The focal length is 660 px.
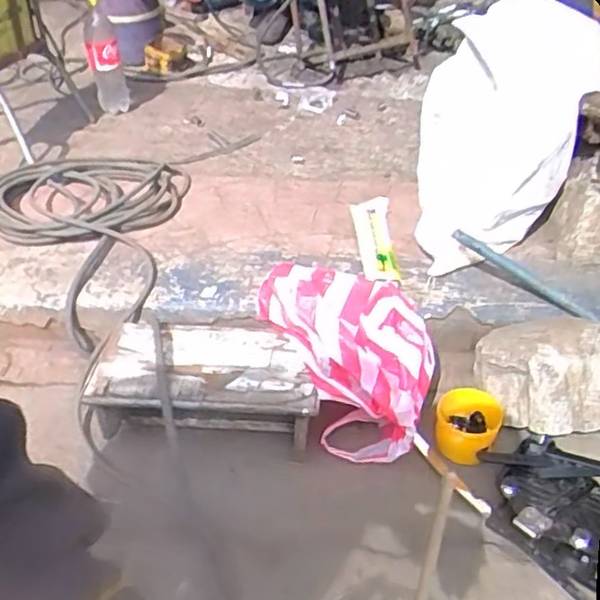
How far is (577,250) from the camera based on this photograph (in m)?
1.415

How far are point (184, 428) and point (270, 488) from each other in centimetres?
21.1

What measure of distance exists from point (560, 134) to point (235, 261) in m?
0.728

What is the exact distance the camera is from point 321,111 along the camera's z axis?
2094mm

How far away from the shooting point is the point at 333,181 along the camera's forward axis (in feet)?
5.757

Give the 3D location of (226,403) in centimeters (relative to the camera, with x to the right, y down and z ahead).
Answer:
(-12.6, 17.7, 113.2)

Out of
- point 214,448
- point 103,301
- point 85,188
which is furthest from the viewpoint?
point 85,188

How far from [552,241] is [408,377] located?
1.957 ft

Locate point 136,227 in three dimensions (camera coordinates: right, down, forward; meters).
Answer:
(-0.384, -0.171, 1.550)

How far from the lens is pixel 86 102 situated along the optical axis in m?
2.045

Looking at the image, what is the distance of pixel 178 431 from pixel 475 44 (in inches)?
37.55

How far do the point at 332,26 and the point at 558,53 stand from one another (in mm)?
1503

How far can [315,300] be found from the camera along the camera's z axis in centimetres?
120.4

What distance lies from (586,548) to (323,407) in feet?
1.629

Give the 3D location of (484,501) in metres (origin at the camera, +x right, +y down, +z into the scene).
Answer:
(0.323, 0.353, 1.151)

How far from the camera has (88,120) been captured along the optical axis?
2027 mm

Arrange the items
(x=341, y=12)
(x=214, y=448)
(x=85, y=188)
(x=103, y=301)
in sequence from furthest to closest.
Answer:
(x=341, y=12), (x=85, y=188), (x=103, y=301), (x=214, y=448)

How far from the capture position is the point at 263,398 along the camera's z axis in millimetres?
1134

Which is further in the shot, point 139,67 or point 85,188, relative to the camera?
point 139,67

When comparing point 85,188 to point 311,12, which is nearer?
point 85,188

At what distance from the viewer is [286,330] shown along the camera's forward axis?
124.1 centimetres

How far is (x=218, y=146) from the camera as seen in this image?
6.177ft

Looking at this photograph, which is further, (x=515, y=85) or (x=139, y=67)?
(x=139, y=67)
